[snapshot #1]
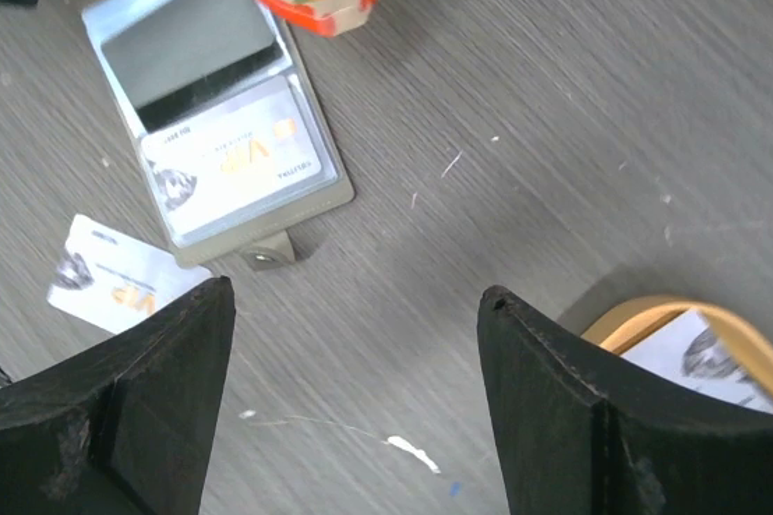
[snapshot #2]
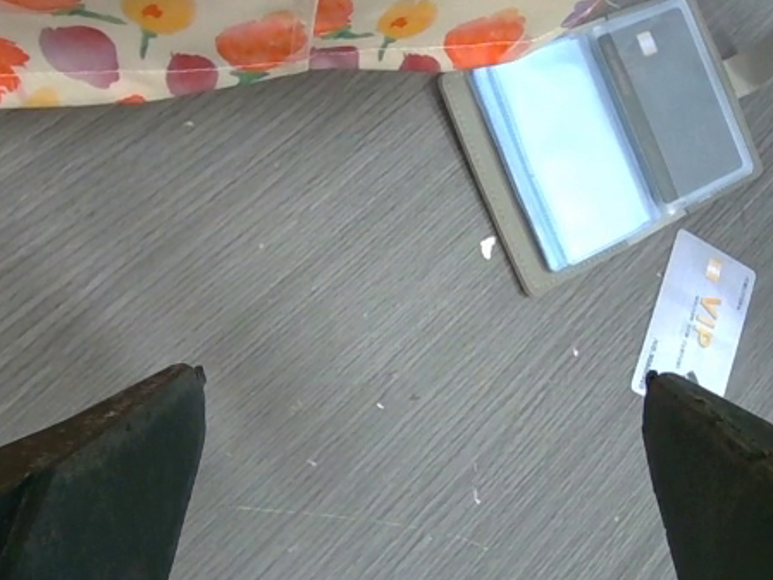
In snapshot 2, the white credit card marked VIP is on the right.
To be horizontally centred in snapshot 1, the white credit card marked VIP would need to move right.
